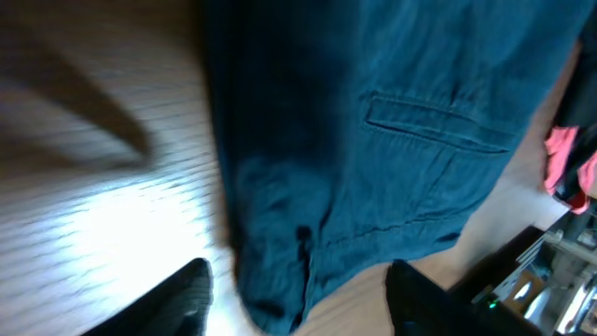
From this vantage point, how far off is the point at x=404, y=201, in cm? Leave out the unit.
21.2
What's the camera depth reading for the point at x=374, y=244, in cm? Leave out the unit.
21.2
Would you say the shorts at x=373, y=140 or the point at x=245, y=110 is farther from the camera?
shorts at x=373, y=140
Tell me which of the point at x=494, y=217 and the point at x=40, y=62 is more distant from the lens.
point at x=494, y=217
